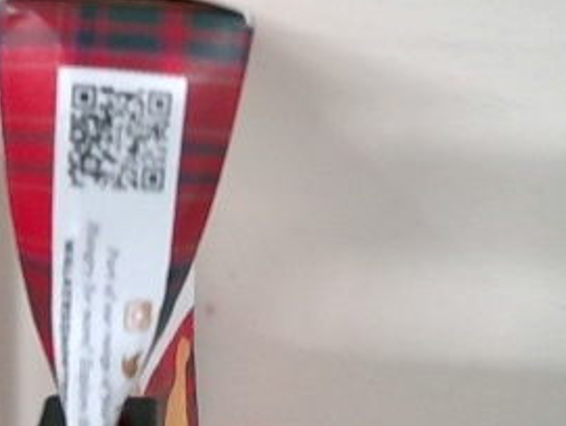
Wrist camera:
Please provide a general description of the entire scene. A red package with a dark green and blue tartan pattern occupies the left side of the view, and it bears a white strip printed with a QR code and blurred text. Two dark gripper tips are visible at the lower edge, against the package. The remainder of the view is a plain, pale cream surface with soft shadows.
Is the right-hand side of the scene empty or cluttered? Empty
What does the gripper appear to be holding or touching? A red tartan package
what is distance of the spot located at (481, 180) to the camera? 24.4 cm
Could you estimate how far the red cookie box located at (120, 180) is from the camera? 12.4 cm
